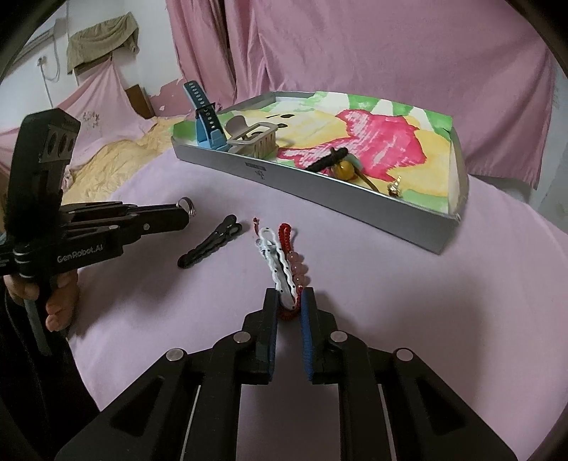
sensor-to-white hair clip at pixel 275,262 distance: 14.0cm.
measured depth of the surface at 340,295: 12.8cm.
front-most of the small gold earring at pixel 395,188, the surface at 111,150: The small gold earring at pixel 395,188.
the surface at 351,251 depth from viewpoint: 14.7cm.
the surface at 162,142 distance to camera: 130.5cm.
